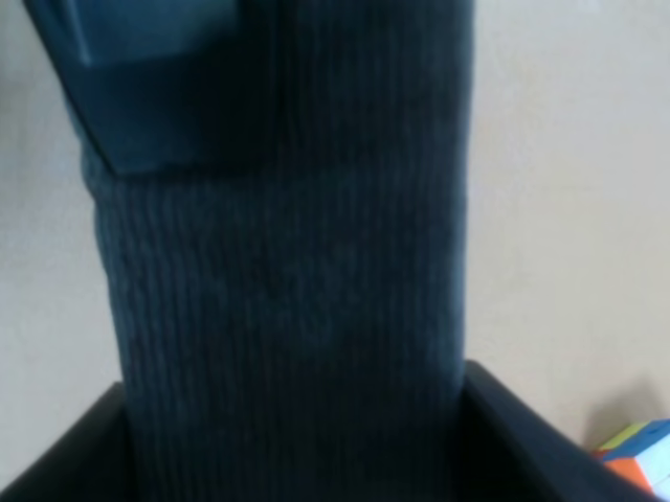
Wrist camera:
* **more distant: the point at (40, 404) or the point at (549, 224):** The point at (549, 224).
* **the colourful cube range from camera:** 335 millimetres.
